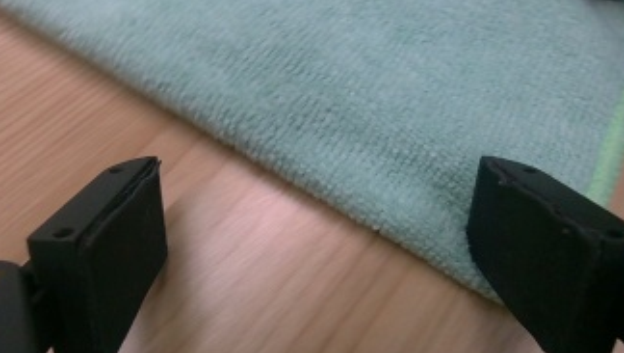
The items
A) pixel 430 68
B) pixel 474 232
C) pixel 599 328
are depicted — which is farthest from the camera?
pixel 430 68

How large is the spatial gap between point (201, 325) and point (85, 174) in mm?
51

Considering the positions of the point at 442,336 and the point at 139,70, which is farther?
the point at 139,70

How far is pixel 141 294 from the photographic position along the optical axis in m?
0.076

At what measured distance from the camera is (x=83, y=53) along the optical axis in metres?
0.124

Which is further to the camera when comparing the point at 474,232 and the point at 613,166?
the point at 613,166

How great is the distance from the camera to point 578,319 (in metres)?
0.066

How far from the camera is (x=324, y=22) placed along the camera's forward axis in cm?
11.9

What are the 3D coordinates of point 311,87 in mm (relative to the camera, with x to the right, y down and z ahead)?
(0, -22, 104)

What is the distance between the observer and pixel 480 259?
0.293 feet

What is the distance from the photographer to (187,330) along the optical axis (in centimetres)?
9.3

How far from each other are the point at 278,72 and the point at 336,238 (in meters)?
0.044

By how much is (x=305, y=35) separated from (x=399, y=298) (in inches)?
2.83

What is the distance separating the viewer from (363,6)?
125mm

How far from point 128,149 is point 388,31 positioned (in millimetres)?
80

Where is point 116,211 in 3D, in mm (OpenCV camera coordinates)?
(-33, 6, 68)

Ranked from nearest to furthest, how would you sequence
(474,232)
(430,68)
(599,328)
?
(599,328) → (474,232) → (430,68)

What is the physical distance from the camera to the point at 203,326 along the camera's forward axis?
0.309 feet

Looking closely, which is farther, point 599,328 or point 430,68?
point 430,68

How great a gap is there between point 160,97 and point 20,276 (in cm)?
7.0

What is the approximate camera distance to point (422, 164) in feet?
0.325

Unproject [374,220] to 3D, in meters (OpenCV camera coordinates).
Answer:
(0.015, 0.011, 0.101)
